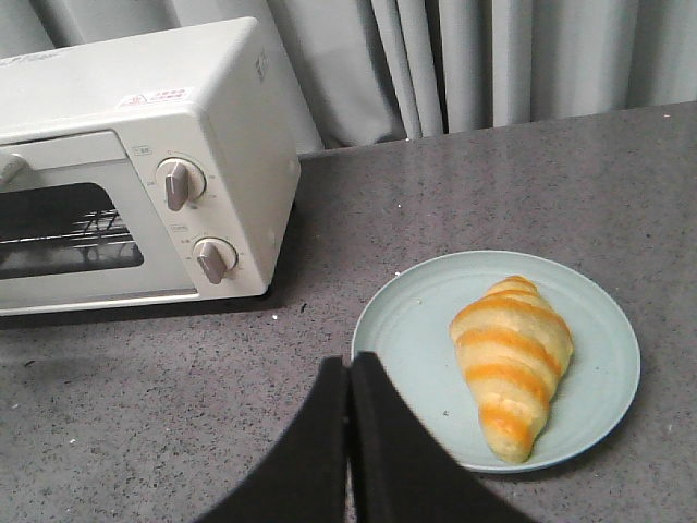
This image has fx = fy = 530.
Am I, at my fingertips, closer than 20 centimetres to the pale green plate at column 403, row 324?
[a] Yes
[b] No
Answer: [b] No
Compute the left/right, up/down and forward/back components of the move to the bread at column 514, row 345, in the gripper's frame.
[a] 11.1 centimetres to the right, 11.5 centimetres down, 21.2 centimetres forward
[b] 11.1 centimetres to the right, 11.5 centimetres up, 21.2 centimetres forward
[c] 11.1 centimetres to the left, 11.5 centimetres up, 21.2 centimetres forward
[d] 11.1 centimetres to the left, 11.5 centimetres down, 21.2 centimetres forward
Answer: [a] 11.1 centimetres to the right, 11.5 centimetres down, 21.2 centimetres forward
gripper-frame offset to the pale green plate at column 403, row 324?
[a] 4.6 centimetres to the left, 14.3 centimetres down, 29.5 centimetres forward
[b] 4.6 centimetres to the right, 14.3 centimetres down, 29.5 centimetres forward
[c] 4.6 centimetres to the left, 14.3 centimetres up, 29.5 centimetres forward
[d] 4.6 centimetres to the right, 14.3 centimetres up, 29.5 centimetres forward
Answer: [b] 4.6 centimetres to the right, 14.3 centimetres down, 29.5 centimetres forward
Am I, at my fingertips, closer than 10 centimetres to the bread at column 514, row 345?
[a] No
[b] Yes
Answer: [a] No
